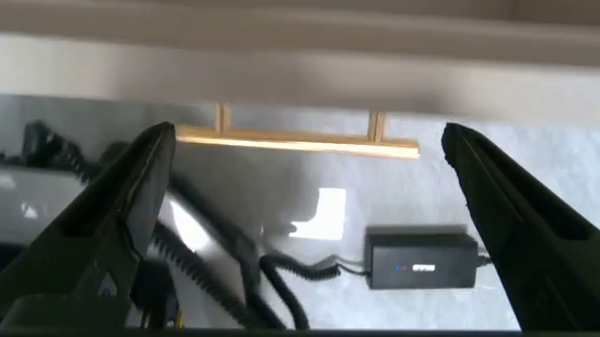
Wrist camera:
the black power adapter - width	108 mm
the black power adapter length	226 mm
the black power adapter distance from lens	705 mm
